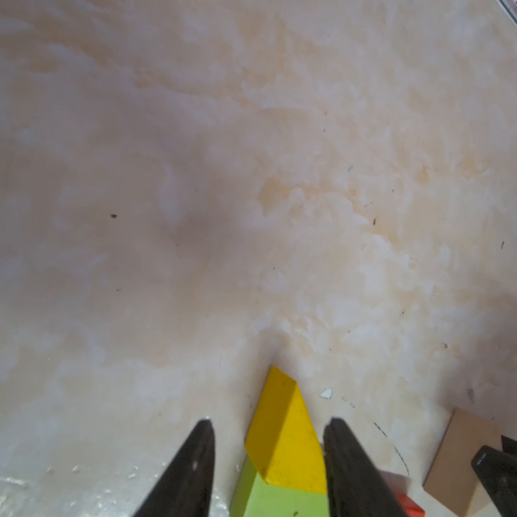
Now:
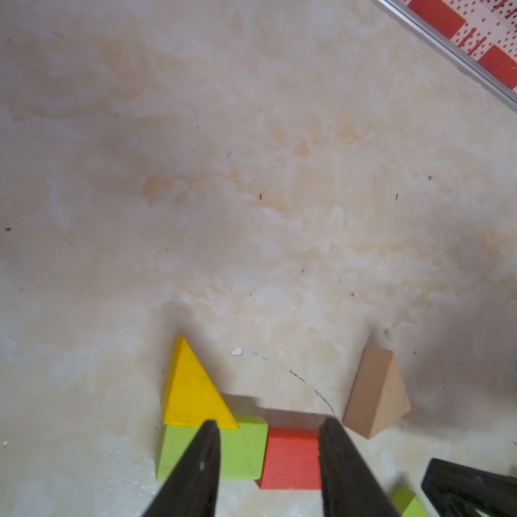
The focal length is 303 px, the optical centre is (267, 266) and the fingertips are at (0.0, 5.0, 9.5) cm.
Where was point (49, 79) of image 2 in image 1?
[180, 43]
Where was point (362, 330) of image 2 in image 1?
[448, 387]
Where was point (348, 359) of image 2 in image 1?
[430, 418]
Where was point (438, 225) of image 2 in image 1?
out of view
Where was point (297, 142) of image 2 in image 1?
[418, 166]
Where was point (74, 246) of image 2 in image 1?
[180, 248]
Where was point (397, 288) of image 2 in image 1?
[487, 345]
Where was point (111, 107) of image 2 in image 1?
[240, 90]
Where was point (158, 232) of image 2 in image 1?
[268, 245]
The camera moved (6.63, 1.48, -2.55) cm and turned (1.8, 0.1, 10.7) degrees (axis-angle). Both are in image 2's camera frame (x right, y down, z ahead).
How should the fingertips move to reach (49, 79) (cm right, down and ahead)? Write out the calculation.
Same point in image 1: (180, 43)
Lens distortion: small
With the camera's turn undone = (180, 43) rotated by (-1.8, -0.1, -10.7) degrees = (143, 77)
Disparity in x = 143 - 49 = 94 px
Pixels from centre = 143 - 267 = -124 px
Depth = (focal length · move right - pixels from centre · move ahead) / disparity = (303 · 6.63 - (-124) · (-2.55)) / 94 = (2008.89 - 316.2) / 94 = 1692.69 / 94 = 18.0 cm
Right of the camera ≈ -13.0 cm
Down from the camera ≈ -10.4 cm
From the fingertips = (right, down, depth) - fingertips = (-13.0, -10.4, 18.0) - (0.0, 5.0, 9.5) = (-13.0, -15.4, 8.5) cm
Between the fingers? no
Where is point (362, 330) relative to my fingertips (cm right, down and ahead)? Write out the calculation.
Same point in image 1: (448, 387)
Lens distortion: small
With the camera's turn undone = (448, 387) rotated by (-1.8, -0.1, -10.7) degrees = (470, 362)
Disparity in x = 470 - 362 = 108 px
Pixels from centre = 470 - 267 = 203 px
Depth = (focal length · move right - pixels from centre · move ahead) / disparity = (303 · 6.63 - 203 · (-2.55)) / 108 = (2008.89 - (-517.65)) / 108 = 2526.54 / 108 = 23.4 cm
Right of the camera ≈ 7.3 cm
Down from the camera ≈ 4.7 cm
From the fingertips = (right, down, depth) - fingertips = (7.3, 4.7, 23.4) - (0.0, 5.0, 9.5) = (7.3, -0.3, 13.9) cm
Between the fingers? no
